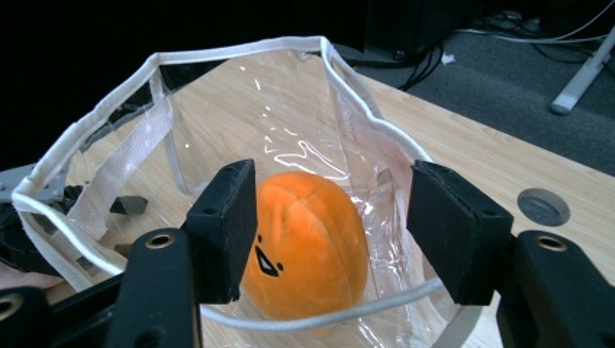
<question>How far back from the lens is pixel (x=135, y=216), in inches? No need to be exact.</question>
<answer>16</answer>
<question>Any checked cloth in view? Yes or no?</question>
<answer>No</answer>
<question>need distance pixel (x=448, y=41) to pixel (x=515, y=123)
Report lengths in inches. No need to be exact.</question>
<answer>25</answer>
<question>Find a round grey grommet and give the pixel.</question>
<answer>(x=543, y=208)</answer>
<question>At which pixel can you see the plush, and how far away, in inches?</question>
<answer>(x=308, y=218), 8 inches</answer>
